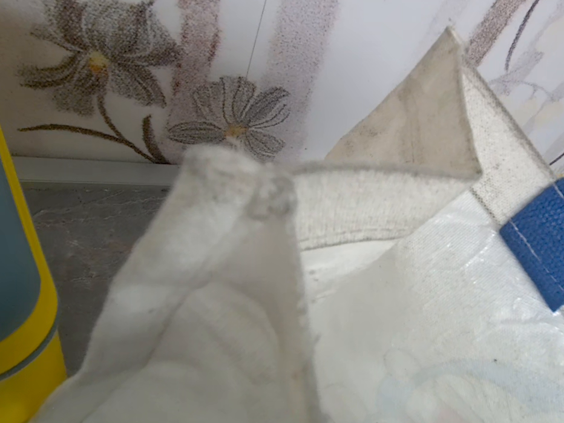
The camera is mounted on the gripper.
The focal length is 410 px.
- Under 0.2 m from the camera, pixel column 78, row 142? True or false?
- False
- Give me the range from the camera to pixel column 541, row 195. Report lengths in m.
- About 0.139 m
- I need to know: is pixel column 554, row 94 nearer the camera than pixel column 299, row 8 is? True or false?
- False
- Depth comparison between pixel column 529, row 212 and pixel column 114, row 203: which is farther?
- Pixel column 114, row 203
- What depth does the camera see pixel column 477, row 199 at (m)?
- About 0.148 m
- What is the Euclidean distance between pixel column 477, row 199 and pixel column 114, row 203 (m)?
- About 0.278 m
